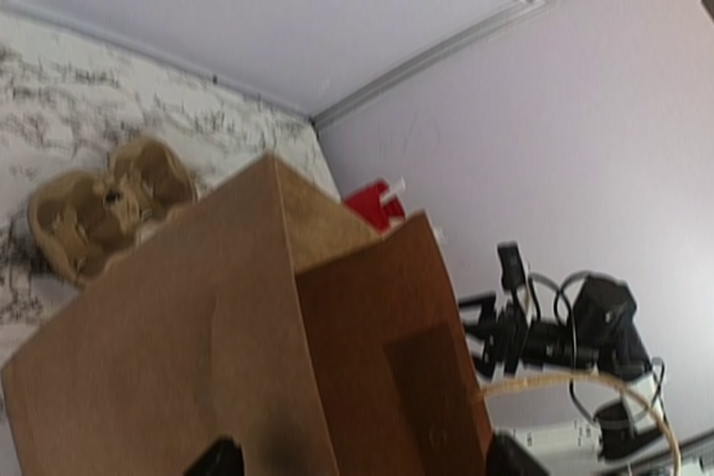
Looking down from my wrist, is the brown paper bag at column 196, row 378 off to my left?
Yes.

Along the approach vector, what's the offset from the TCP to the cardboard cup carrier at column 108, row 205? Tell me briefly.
It's 27.6 cm.

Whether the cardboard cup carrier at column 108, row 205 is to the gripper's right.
No.

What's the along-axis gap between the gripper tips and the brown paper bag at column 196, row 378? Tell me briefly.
Roughly 3.2 cm ahead of the tips.

